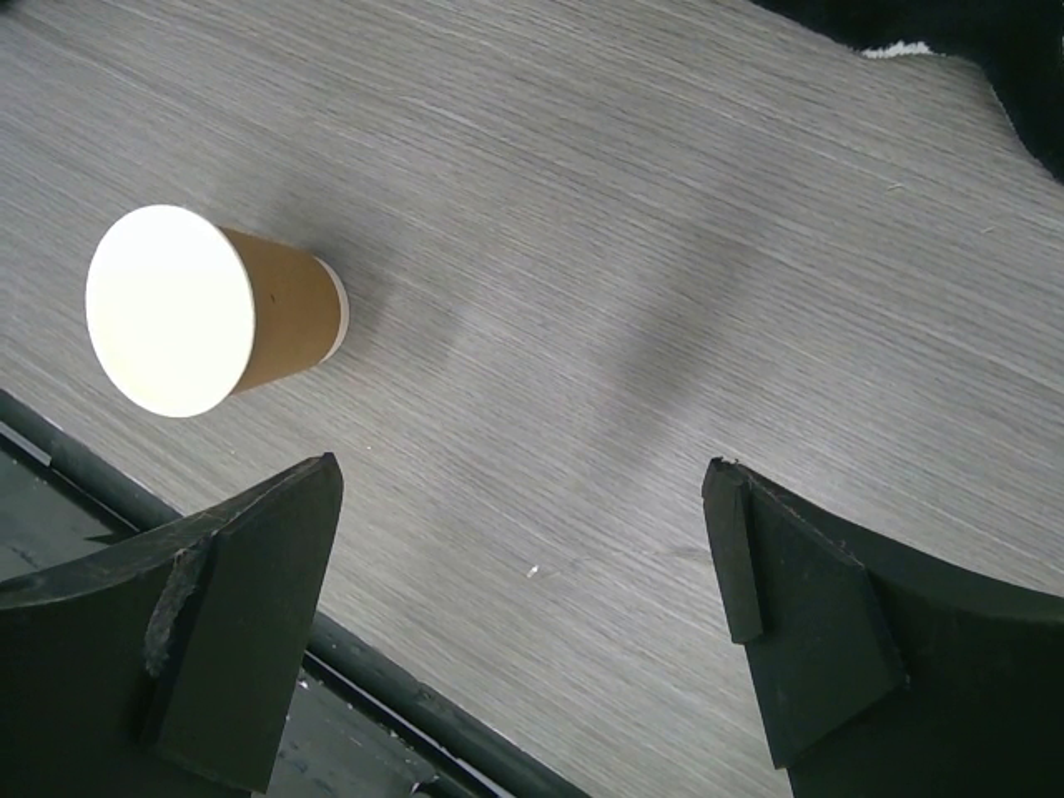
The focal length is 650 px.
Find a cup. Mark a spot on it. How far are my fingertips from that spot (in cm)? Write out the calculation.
Where the fingertips would meet: at (522, 477), depth ≈ 14.9 cm
Cup: at (205, 311), depth ≈ 26.4 cm
Forward = object depth - fingertip depth = 26.4 - 14.9 = 11.5 cm
Right of the fingertips ≈ -13.2 cm
Down from the fingertips ≈ -5.3 cm
Straight-line distance = √(forward² + right² + down²) = √(11.5² + (-13.2)² + (-5.3)²) = 18.3 cm
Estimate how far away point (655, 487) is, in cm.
31.1
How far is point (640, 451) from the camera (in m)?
0.311
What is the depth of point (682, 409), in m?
0.303
